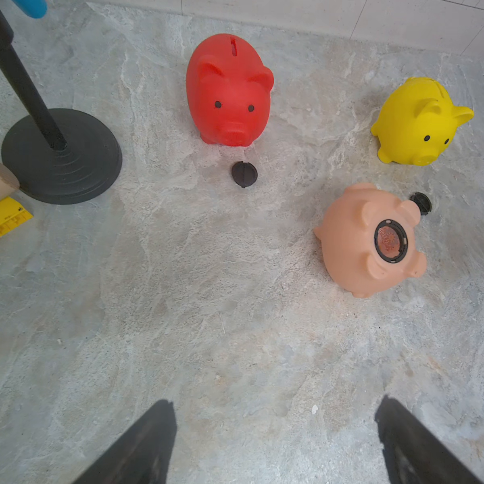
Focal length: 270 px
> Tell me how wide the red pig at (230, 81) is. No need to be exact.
From the image, the width of the red pig at (230, 81) is estimated at 10 centimeters.
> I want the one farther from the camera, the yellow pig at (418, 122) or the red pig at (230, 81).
Of the two, the yellow pig at (418, 122) and the red pig at (230, 81), the farther is the yellow pig.
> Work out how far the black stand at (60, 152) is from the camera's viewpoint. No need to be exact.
The distance between the lens and the black stand at (60, 152) is 29 centimeters.
